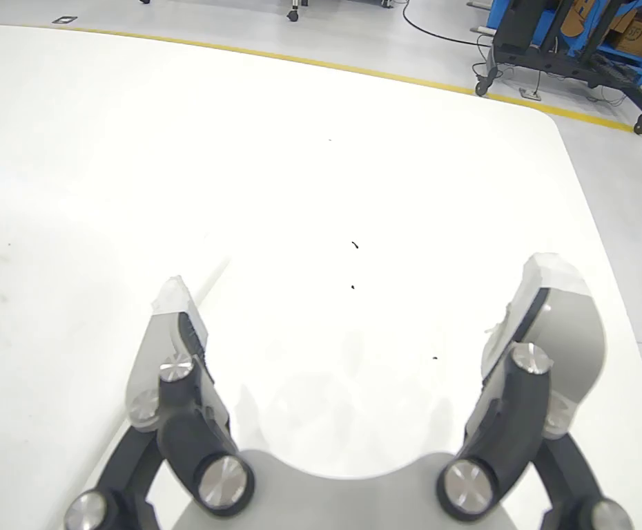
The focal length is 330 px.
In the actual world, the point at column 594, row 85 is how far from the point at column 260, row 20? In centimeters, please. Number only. 218.8
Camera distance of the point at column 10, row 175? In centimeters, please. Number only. 31.1
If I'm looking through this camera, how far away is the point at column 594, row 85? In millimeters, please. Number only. 1916
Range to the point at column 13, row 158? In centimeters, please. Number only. 32.2
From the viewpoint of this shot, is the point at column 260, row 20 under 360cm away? yes
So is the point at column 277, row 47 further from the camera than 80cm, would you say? yes
